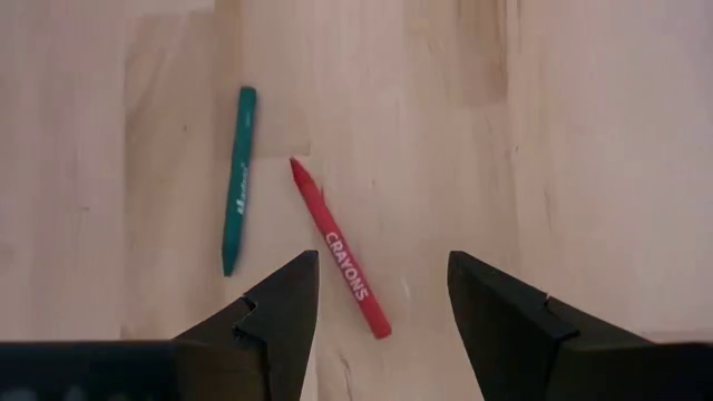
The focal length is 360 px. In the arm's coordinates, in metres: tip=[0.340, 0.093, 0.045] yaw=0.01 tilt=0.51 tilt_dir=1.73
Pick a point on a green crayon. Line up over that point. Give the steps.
Green crayon: at (237, 182)
Where the gripper would land: (387, 260)
Error right in the picture ≈ -0.069 m
Error up in the picture ≈ 0.035 m
Picture right, in the arm's axes = (cos(yaw), sin(yaw)) = (cos(0.01), sin(0.01)) = (1.000, 0.010)
Picture up, in the arm's axes = (-sin(yaw), cos(yaw)) = (-0.010, 1.000)
Move = error right × picture right + error up × picture up = -0.069 × (1.000, 0.010) + 0.035 × (-0.010, 1.000) = (-0.069, 0.034) m
Goal = tip + move = (0.340, 0.093) + (-0.069, 0.034) = (0.271, 0.127) m
Distance to move = √((-0.069)² + 0.034²) = 0.077 m
Lined up before the move (within 0.02 m)? 0.077 ≥ 0.02, so no
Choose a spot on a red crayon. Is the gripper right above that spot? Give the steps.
Red crayon: at (339, 250)
Where the gripper would land: (387, 260)
Error right in the picture ≈ -0.022 m
Error up in the picture ≈ 0.004 m
Picture right, in the arm's axes = (cos(yaw), sin(yaw)) = (cos(0.01), sin(0.01)) = (1.000, 0.010)
Picture up, in the arm's axes = (-sin(yaw), cos(yaw)) = (-0.010, 1.000)
Move = error right × picture right + error up × picture up = -0.022 × (1.000, 0.010) + 0.004 × (-0.010, 1.000) = (-0.022, 0.004) m
Goal = tip + move = (0.340, 0.093) + (-0.022, 0.004) = (0.318, 0.097) m
Distance to move = √((-0.022)² + 0.004²) = 0.022 m
Lined up (within 0.02 m)? 0.022 ≥ 0.02, so no
